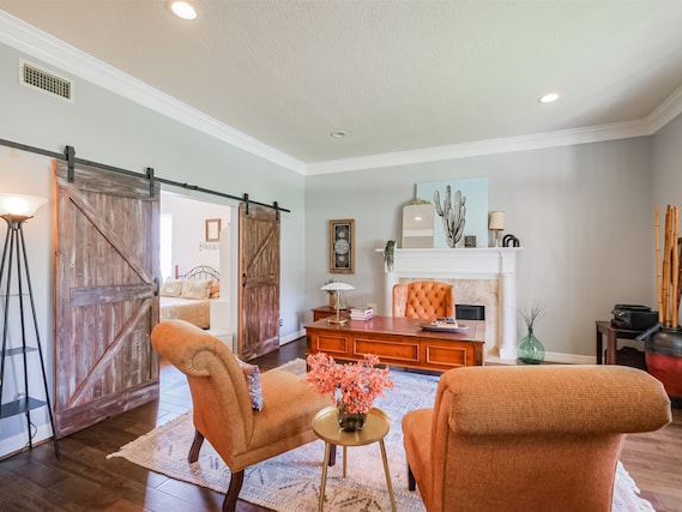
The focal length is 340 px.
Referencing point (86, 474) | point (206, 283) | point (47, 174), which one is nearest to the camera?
point (86, 474)

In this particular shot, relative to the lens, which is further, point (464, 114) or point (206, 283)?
point (206, 283)

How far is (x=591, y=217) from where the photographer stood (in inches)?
166

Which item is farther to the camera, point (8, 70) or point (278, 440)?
point (8, 70)

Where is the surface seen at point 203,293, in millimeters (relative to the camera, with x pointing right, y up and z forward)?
(-2515, -681, 6212)

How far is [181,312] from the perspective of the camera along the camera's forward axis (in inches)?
215

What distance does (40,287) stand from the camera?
2.51 metres

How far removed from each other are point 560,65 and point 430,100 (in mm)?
1109

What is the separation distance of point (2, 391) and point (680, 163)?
6050 millimetres

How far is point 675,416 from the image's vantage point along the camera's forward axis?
2791 mm

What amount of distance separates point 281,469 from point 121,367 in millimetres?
1800

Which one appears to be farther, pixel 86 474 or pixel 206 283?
pixel 206 283

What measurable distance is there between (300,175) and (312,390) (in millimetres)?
4289

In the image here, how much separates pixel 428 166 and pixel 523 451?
4.41 metres

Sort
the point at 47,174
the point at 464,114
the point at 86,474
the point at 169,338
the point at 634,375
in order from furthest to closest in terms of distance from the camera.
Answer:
the point at 464,114
the point at 47,174
the point at 86,474
the point at 169,338
the point at 634,375

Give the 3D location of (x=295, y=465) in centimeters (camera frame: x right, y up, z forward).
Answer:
(-29, -135, 218)

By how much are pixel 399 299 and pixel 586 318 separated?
2.40 m

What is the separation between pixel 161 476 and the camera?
2.09m

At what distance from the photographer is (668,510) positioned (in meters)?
1.78

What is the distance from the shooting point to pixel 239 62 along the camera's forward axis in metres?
2.78

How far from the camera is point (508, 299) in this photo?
173 inches

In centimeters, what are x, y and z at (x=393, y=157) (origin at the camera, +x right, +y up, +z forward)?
(82, 152, 525)

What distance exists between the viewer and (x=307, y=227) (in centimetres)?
595
